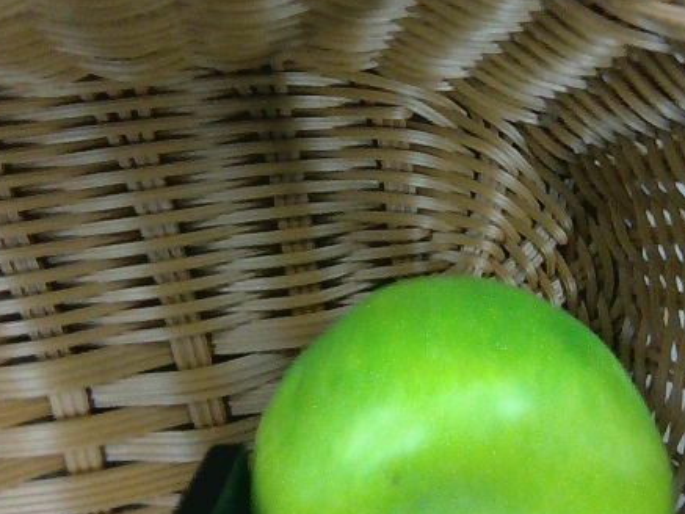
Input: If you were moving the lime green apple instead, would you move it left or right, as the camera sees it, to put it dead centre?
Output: left
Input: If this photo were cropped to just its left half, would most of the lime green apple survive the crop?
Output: no
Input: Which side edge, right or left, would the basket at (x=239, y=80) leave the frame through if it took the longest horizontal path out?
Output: right
